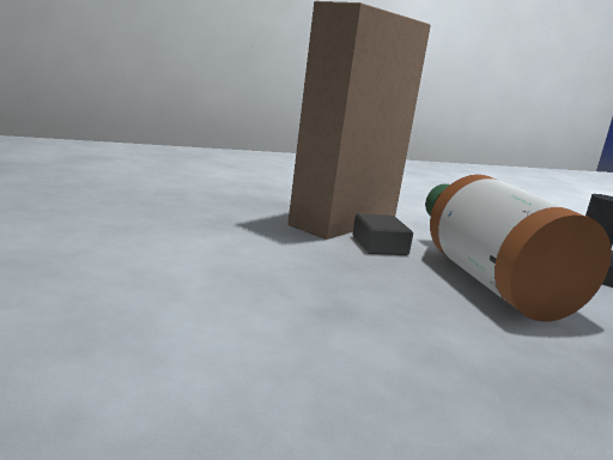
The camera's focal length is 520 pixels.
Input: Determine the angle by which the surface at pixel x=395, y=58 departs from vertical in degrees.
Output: 0 degrees
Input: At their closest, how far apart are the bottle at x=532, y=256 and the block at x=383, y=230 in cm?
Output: 1.2 cm
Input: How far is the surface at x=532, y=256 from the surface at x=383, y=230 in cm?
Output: 11.1 cm
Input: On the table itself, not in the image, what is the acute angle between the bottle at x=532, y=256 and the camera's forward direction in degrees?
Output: 17 degrees
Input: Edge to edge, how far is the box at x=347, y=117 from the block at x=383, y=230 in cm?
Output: 0.6 cm
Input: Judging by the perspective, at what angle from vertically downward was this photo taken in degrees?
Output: 72 degrees
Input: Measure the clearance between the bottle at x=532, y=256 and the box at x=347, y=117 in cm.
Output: 4.0 cm
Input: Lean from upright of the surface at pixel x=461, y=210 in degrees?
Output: 26 degrees
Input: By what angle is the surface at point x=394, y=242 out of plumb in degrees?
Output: 0 degrees
